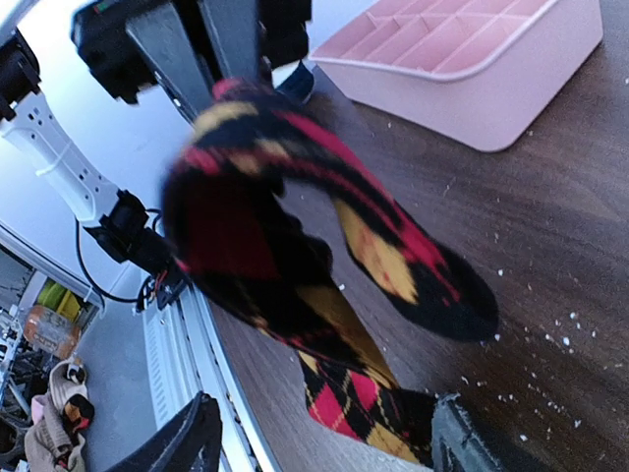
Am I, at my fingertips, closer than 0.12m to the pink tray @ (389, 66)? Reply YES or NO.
NO.
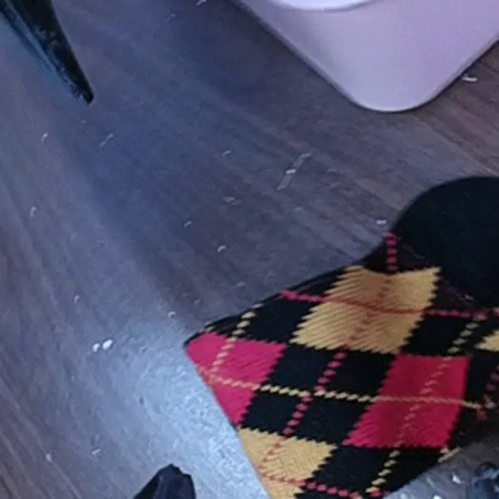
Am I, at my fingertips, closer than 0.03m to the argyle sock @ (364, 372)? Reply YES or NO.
NO.
